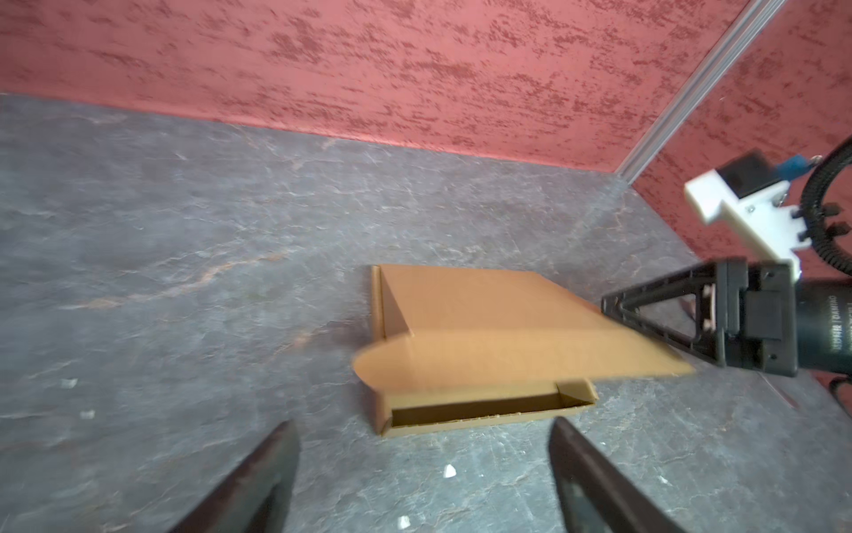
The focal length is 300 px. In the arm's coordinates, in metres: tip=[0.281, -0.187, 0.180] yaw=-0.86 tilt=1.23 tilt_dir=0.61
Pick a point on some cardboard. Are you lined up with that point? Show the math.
Cardboard: at (492, 348)
Going straight down, the gripper lands at: (357, 509)
Gap right in the picture ≈ 0.058 m
Gap up in the picture ≈ 0.060 m
Picture right, in the arm's axes = (cos(yaw), sin(yaw)) = (cos(-0.86), sin(-0.86)) = (0.652, -0.758)
Picture up, in the arm's axes = (-sin(yaw), cos(yaw)) = (0.758, 0.652)
Move = gap right × picture right + gap up × picture up = 0.058 × (0.652, -0.758) + 0.060 × (0.758, 0.652) = (0.083, -0.005) m
Goal = tip + move = (0.281, -0.187) + (0.083, -0.005) = (0.364, -0.192) m
Distance to move = √(0.083² + (-0.005)²) = 0.083 m
Lined up (within 0.02 m)? 0.083 ≥ 0.02, so no
